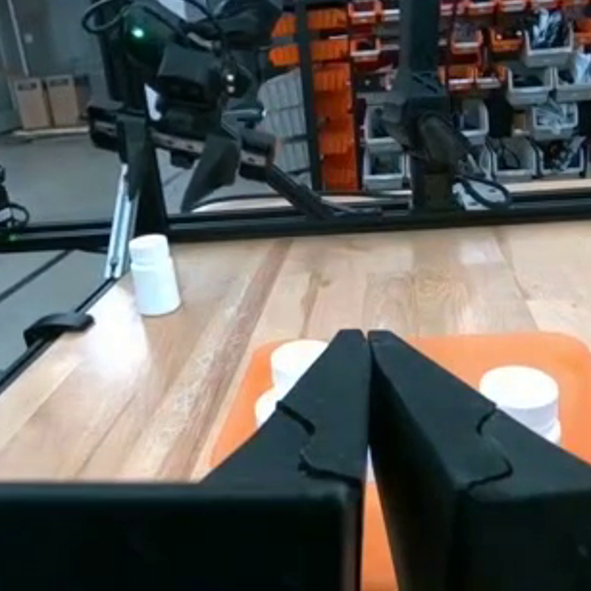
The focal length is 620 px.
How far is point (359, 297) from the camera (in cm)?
58.8
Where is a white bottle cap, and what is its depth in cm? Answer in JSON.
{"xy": [518, 387], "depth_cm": 30.3}
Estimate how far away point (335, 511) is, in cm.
3.5
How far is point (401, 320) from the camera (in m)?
0.532
